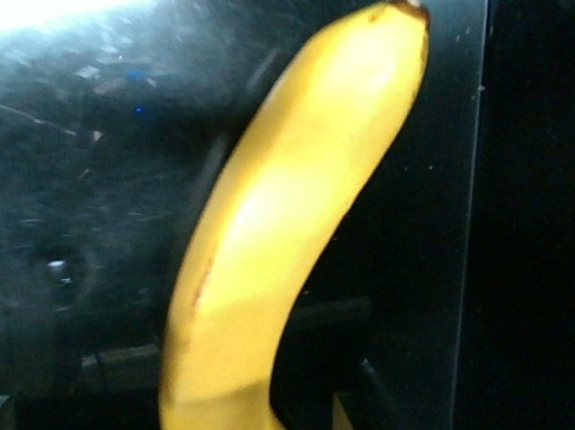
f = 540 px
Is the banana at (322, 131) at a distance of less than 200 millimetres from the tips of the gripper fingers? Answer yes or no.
Yes
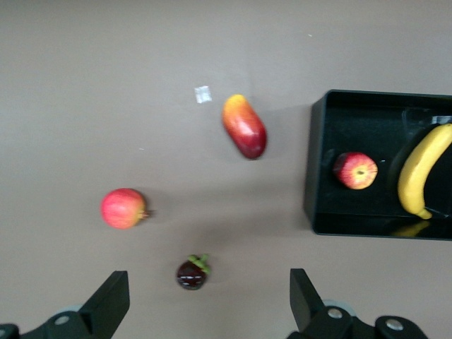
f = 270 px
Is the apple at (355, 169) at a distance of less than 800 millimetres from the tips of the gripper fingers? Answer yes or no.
Yes
